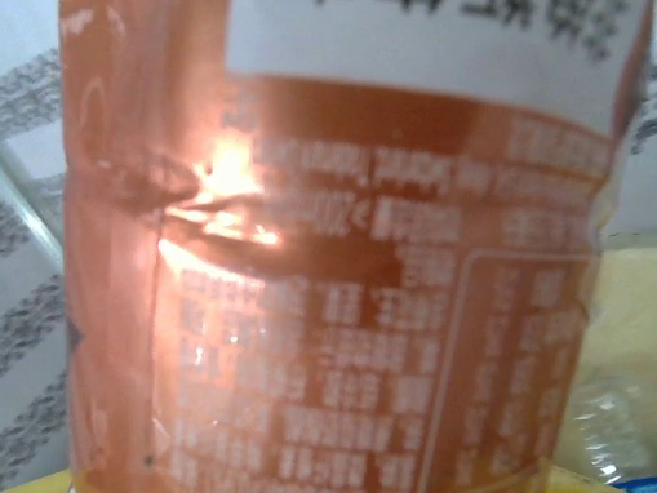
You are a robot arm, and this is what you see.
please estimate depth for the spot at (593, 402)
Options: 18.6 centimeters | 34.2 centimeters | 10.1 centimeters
34.2 centimeters
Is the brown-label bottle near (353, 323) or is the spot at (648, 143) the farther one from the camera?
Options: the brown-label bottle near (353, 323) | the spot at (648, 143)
the spot at (648, 143)
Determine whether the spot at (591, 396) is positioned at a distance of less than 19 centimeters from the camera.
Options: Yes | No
No
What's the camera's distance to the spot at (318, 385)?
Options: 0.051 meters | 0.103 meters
0.051 meters
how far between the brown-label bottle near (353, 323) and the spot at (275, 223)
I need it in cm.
1.3 centimeters
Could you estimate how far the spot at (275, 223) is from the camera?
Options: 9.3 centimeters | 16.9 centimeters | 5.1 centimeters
5.1 centimeters
